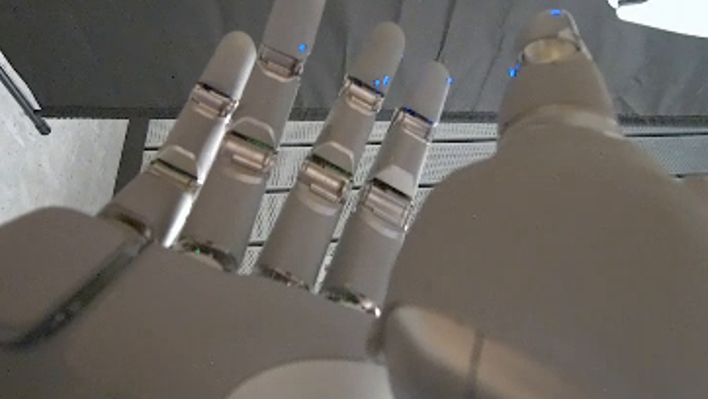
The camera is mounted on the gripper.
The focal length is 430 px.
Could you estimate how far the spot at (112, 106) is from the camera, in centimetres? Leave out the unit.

79.4

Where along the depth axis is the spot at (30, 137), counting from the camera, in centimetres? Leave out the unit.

96.2

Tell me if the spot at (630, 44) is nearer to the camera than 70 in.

yes

